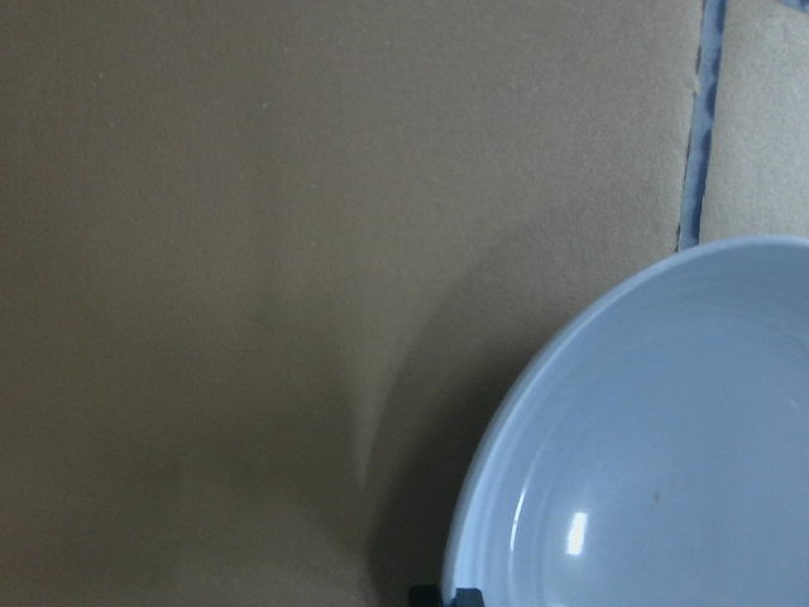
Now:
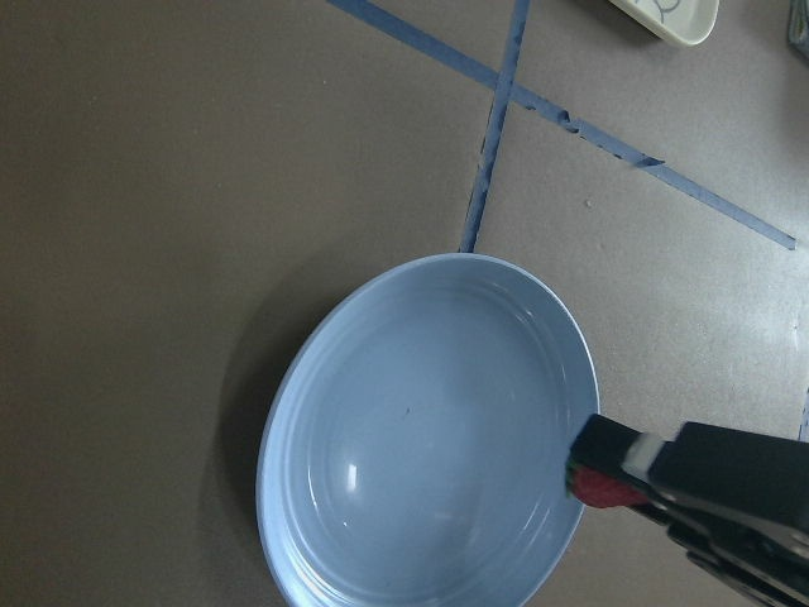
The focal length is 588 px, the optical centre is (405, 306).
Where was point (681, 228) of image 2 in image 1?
out of view
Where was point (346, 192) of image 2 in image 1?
[507, 167]
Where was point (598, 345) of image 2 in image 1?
out of view
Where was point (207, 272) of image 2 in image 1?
[317, 324]
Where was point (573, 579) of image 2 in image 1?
out of view
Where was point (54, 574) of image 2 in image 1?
out of view
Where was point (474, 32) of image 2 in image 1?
out of view
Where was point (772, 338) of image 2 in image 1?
out of view
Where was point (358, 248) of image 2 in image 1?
[533, 250]
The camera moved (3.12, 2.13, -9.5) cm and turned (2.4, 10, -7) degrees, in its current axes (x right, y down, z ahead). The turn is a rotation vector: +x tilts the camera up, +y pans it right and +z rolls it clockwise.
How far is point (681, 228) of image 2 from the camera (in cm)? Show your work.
In image 1: out of view, so can't triangulate
Estimated depth ≈ 40.4 cm
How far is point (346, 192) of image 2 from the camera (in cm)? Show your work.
In image 1: (507, 167)
Lens distortion: small
Corrected for the turn = (507, 167) rotated by (-2.4, -10, 7) degrees = (417, 202)
Parallax in x = 417 - 346 = 71 px
Pixels from centre = 417 - 405 = 12 px
Depth = (focal length · move right - pixels from centre · move ahead) / parallax = (588 · 3.12 - 12 · (-9.5)) / 71 = (1834.56 - (-114)) / 71 = 1948.56 / 71 = 27.4 cm
